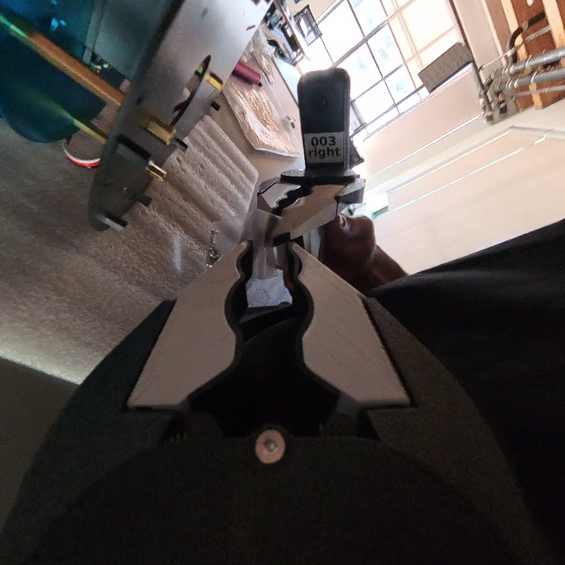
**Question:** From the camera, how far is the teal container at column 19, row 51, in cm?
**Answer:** ~8.4cm

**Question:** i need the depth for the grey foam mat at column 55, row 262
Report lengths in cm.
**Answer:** ~12.6cm

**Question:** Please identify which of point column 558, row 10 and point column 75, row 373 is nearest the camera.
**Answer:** point column 75, row 373

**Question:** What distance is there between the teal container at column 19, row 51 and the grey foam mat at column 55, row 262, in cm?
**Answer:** ~8.2cm

